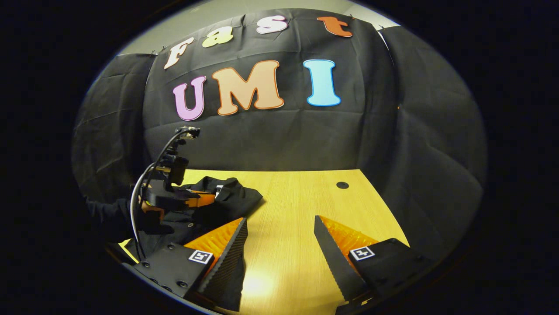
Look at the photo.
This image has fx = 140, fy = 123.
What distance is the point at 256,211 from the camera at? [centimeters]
Around 44.2 centimeters.
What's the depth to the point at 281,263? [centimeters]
Approximately 25.5 centimeters.
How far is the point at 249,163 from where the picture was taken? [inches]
It's about 30.8 inches away.
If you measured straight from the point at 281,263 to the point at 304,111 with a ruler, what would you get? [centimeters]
approx 66.9 centimeters
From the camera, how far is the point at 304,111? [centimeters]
That's 61.7 centimeters.
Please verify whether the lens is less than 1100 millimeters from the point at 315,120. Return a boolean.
true
